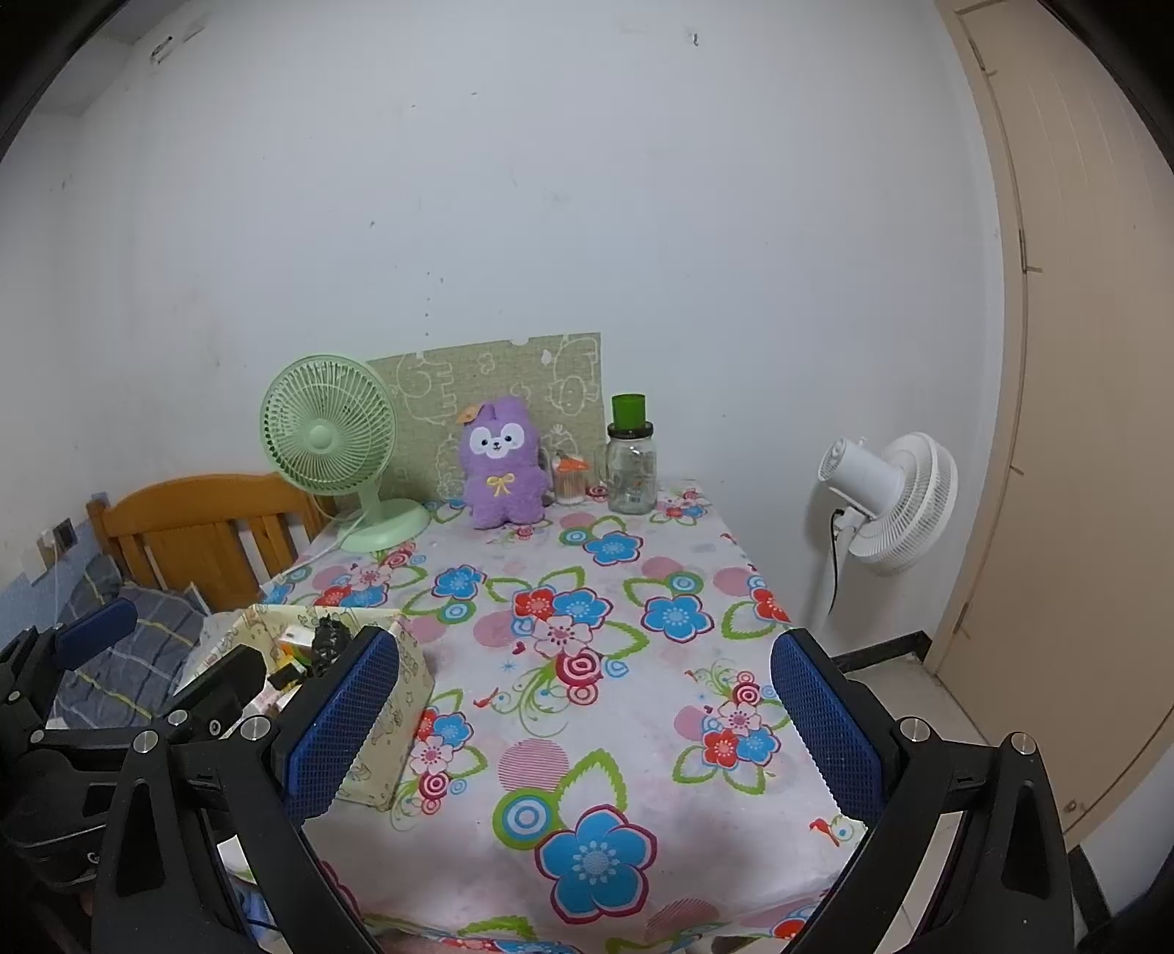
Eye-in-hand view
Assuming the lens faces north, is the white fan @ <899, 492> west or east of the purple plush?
east
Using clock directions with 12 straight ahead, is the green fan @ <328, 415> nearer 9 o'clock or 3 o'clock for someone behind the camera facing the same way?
9 o'clock
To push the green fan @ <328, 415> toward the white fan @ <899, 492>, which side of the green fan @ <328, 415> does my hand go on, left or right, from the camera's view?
left
